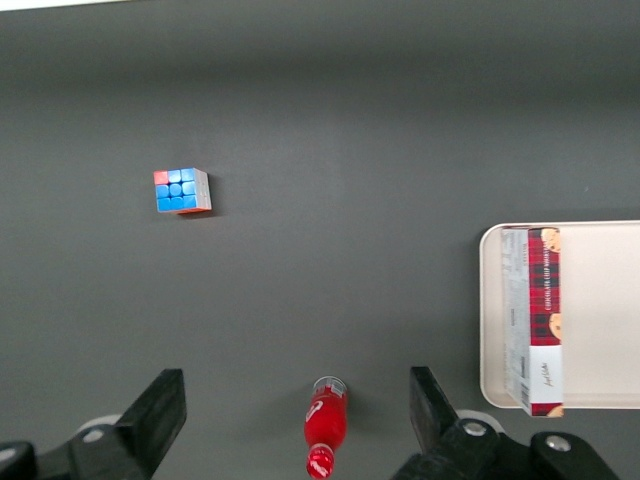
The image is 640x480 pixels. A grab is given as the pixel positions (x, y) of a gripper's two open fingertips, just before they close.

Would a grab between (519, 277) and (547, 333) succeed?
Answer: No

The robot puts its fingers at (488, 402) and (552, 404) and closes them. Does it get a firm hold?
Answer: No

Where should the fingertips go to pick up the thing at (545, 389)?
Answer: [[501, 319], [567, 327]]

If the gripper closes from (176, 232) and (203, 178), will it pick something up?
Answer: No

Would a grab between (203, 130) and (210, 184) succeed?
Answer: No

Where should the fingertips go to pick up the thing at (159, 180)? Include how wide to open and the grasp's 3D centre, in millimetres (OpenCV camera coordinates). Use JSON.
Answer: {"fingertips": [[174, 167], [194, 217]], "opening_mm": 78, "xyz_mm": [-199, -76, 555]}

